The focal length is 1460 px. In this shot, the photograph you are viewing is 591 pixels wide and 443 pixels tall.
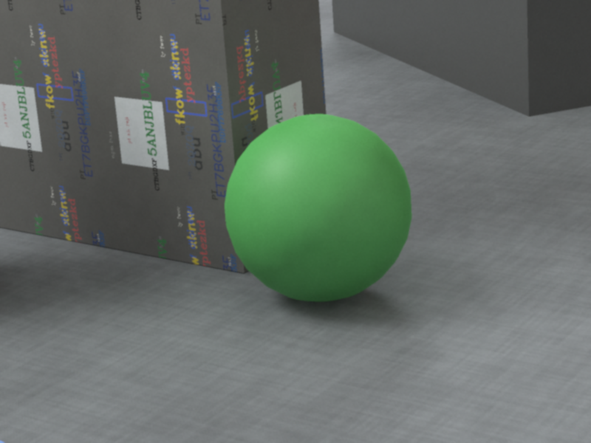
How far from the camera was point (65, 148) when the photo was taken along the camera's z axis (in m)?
0.59

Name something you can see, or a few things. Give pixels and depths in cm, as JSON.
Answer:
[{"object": "ball", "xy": [318, 207], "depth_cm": 48.7}]

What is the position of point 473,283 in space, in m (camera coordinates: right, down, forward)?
(0.065, 0.023, 0.533)

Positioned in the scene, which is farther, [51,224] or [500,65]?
[500,65]

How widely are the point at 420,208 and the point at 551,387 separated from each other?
7.08 inches

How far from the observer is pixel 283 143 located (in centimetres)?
49.9

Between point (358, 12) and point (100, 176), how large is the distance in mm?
379

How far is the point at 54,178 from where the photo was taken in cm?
60.0

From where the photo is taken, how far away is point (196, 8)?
0.53m

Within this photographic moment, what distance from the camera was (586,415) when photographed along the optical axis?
0.43m

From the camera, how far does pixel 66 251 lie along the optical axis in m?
0.60

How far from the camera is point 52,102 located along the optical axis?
588mm

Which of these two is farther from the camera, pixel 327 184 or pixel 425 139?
pixel 425 139

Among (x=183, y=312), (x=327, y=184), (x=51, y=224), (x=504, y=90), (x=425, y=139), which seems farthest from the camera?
(x=504, y=90)

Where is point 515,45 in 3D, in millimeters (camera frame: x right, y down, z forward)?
(112, -89, 741)

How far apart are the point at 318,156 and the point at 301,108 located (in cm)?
8.4

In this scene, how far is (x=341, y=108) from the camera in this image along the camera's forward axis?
78.3 cm

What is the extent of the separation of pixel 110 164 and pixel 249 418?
171mm
